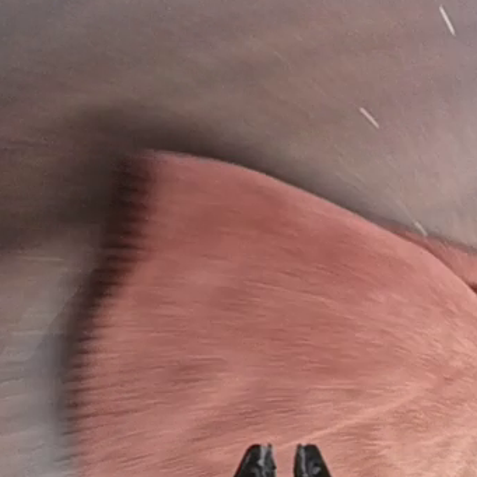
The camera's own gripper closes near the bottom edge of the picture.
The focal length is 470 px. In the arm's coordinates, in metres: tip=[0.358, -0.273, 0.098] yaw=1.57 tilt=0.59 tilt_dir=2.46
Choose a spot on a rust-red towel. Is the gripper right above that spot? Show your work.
Rust-red towel: at (267, 316)
Where the gripper would land: (190, 360)
Gap right in the picture ≈ 0.033 m
Gap up in the picture ≈ 0.016 m
Picture right, in the arm's axes = (cos(yaw), sin(yaw)) = (cos(1.57), sin(1.57)) = (0.001, 1.000)
Picture up, in the arm's axes = (-sin(yaw), cos(yaw)) = (-1.000, 0.001)
Move = gap right · picture right + gap up · picture up = 0.033 · (0.001, 1.000) + 0.016 · (-1.000, 0.001) = (-0.016, 0.033) m
Target = tip + move = (0.358, -0.273) + (-0.016, 0.033) = (0.342, -0.240) m
Length of the move = √((-0.016)² + 0.033²) = 0.037 m
Lined up (within 0.02 m)? 0.037 ≥ 0.02, so no
